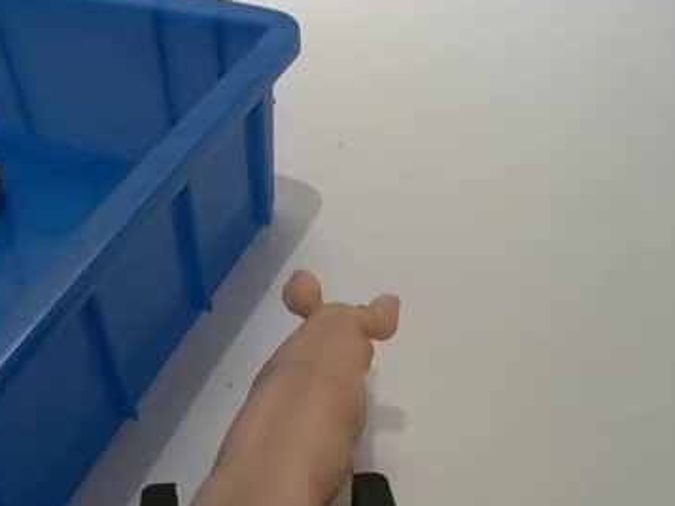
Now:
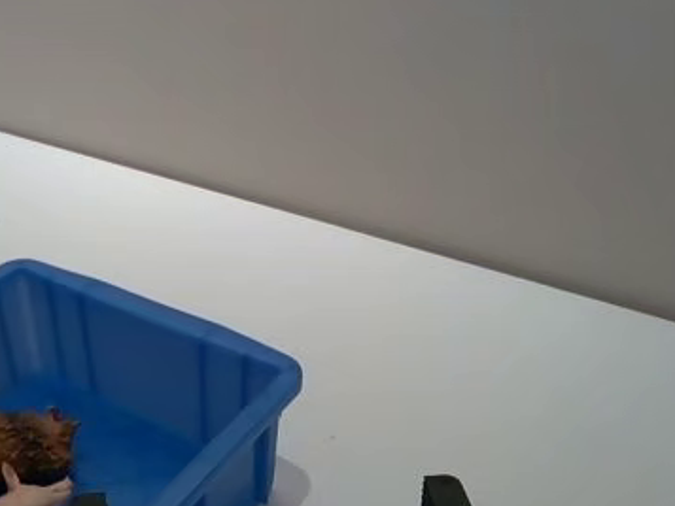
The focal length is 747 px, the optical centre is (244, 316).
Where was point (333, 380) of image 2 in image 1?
[330, 84]
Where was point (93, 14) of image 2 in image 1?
out of view
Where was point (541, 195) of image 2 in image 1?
out of view
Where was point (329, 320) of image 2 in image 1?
[314, 20]
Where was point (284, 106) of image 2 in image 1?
out of view
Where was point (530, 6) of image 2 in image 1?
out of view
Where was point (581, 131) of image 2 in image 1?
out of view
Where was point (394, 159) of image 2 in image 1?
out of view
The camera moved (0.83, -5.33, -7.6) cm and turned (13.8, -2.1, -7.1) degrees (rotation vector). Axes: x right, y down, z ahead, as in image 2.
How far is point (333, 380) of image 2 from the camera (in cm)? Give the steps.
Match in image 1: (330, 84)
Lens distortion: small
With the camera's turn undone = (330, 84) rotated by (-13.8, 2.1, 7.1) degrees = (370, 283)
Shift in y = 283 - 380 = -97 px
Pixels from centre = 283 - 316 = -33 px
Depth = (focal length * move down - pixels from centre * move ahead) / shift = (747 * (-5.33) - (-33) * (-7.6)) / (-97) = (-3981.51 - 250.8) / (-97) = -4232.31 / (-97) = 43.6 cm
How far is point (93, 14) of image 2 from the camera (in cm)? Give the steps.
Match in image 1: out of view, so can't triangulate
Estimated depth ≈ 62.4 cm
